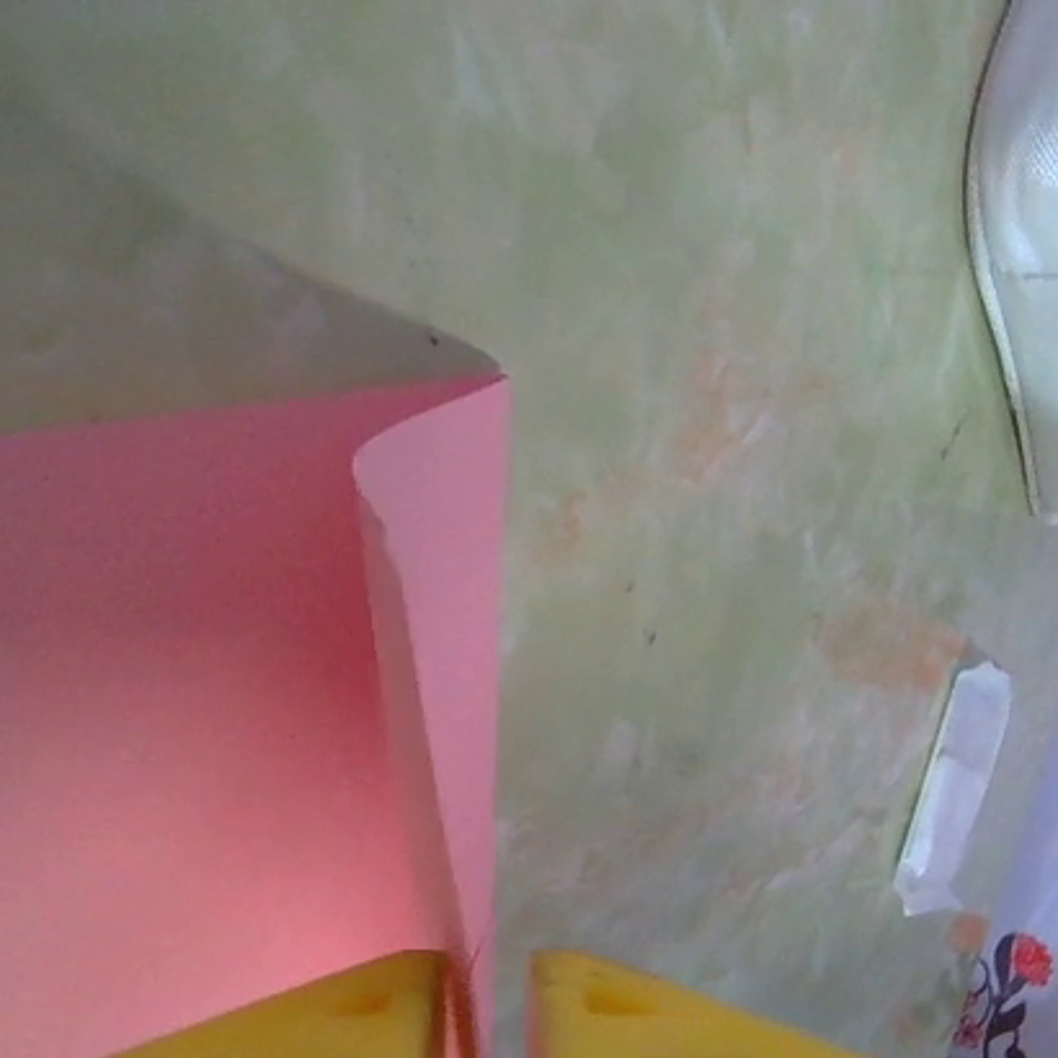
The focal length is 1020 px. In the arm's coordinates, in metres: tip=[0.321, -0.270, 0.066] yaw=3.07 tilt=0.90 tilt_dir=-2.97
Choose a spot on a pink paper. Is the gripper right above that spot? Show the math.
Pink paper: pixel (145, 801)
Spot straight below the gripper: (181, 777)
Offset right in the image ≈ -0.005 m
Offset up in the image ≈ -0.001 m
Image right, in the arm's axes = (cos(yaw), sin(yaw)) = (cos(3.07), sin(3.07)) = (-0.997, 0.072)
Image up, in the arm's axes = (-sin(yaw), cos(yaw)) = (-0.072, -0.997)
Move = offset right · image right + offset up · image up = -0.005 · (-0.997, 0.072) + (-0.001) · (-0.072, -0.997) = (0.005, 0.001) m
Target = tip + move = (0.321, -0.270) + (0.005, 0.001) = (0.326, -0.269) m
Length of the move = √(0.005² + 0.001²) = 0.005 m
Lined up (within 0.02 m)? 0.005 < 0.02, so yes
